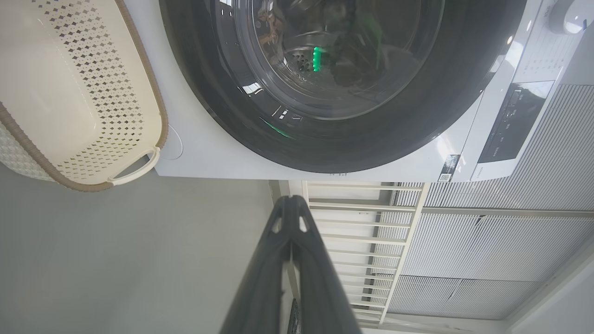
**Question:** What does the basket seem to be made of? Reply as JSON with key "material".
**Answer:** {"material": "plastic"}

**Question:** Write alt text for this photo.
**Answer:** A sideways view of a white front-loading washing machine beside a cream laundry basket, with a dark gripper in the foreground.

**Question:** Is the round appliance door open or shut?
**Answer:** The round door appears to be shut.

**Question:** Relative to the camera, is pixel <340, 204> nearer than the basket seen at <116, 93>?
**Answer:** Nope

